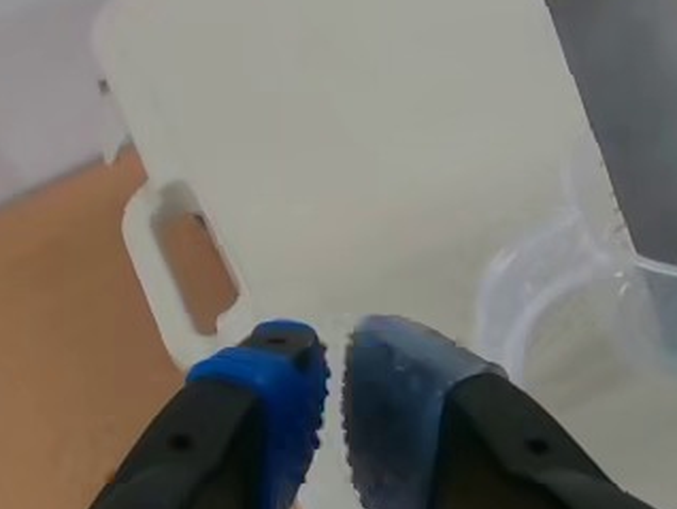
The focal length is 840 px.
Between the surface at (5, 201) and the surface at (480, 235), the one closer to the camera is the surface at (480, 235).
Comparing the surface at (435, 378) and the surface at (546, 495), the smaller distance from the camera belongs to the surface at (546, 495).
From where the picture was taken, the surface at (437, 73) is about 46.7 cm away.
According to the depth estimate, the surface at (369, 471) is 11.6 cm from the camera.
